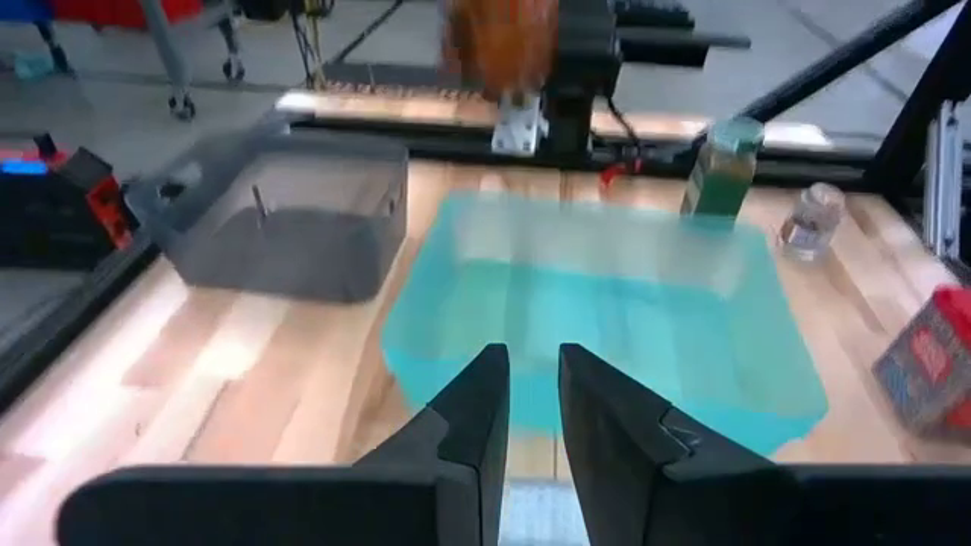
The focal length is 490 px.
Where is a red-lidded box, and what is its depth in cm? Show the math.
Pixel: (921, 370)
Endpoints: (922, 308), (922, 431)
Size in pixels = 431 - 308 = 123 px
Real size: about 8.0 cm
Depth = focal length * real size / size in pixels = 490 * 8.0 / 123 = 31.9 cm
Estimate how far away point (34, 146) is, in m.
1.474
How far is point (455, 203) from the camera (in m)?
0.409
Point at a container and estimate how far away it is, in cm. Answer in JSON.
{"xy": [645, 285], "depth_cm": 43.0}
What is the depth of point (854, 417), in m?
0.333
